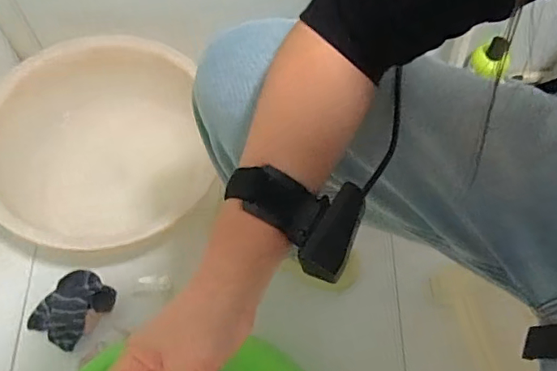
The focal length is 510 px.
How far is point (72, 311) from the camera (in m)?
0.72
